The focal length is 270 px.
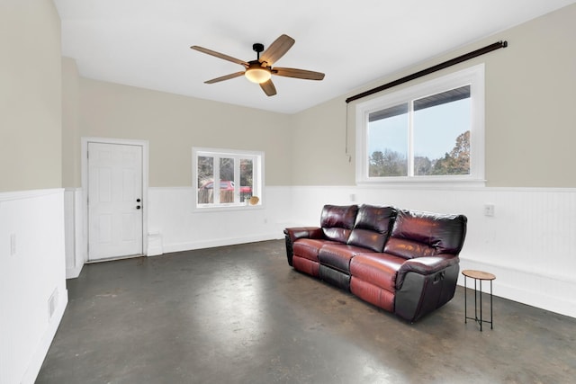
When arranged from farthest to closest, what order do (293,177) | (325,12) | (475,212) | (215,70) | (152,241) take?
(293,177), (152,241), (215,70), (475,212), (325,12)

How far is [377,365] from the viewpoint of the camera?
6.39 feet

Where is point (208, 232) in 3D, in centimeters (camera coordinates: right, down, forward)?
(-169, 86, 566)

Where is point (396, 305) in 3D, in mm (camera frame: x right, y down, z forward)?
(1053, 1101, 2590)

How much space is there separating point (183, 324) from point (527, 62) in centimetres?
459

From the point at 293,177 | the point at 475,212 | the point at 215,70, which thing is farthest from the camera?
the point at 293,177

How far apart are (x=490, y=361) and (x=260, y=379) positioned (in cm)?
171

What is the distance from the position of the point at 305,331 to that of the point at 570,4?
414cm

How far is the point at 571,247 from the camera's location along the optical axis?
2727 millimetres

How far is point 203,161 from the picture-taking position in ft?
18.9

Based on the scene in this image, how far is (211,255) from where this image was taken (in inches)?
196

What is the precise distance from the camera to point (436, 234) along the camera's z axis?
2984 mm

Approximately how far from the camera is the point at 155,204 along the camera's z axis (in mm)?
5105

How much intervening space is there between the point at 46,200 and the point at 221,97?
12.9ft

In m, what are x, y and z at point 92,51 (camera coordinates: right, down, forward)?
(-2.67, -1.91, 3.63)

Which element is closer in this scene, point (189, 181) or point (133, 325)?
point (133, 325)

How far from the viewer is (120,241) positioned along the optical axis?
4812 mm

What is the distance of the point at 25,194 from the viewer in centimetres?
176

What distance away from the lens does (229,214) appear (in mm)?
5918

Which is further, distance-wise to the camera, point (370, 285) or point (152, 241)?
point (152, 241)

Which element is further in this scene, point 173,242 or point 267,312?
point 173,242

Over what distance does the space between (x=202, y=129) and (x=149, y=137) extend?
1034 mm

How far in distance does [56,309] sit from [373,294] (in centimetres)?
307
